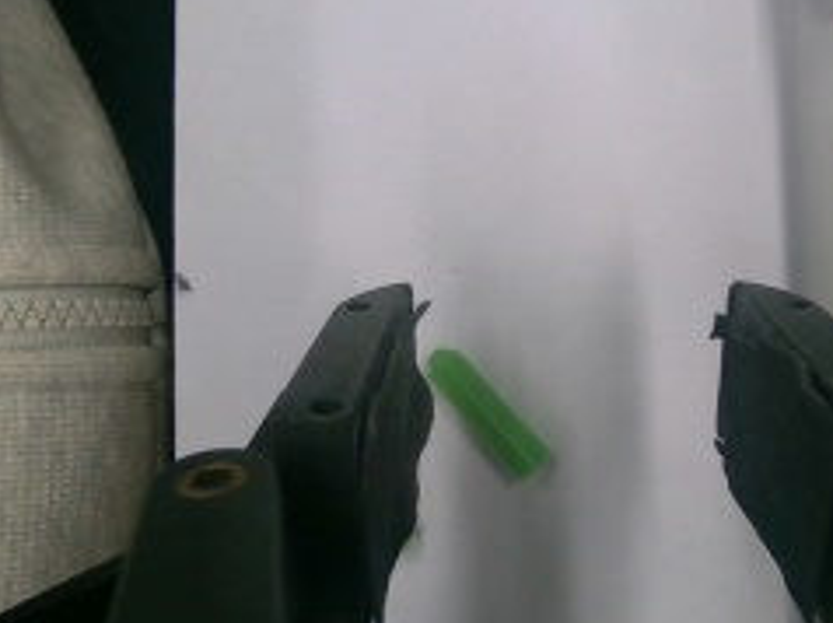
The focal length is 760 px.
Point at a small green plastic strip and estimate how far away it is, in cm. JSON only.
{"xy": [509, 442], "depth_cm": 12.9}
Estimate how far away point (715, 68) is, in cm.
13.3
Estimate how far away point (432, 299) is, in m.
0.133
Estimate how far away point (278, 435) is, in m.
0.070
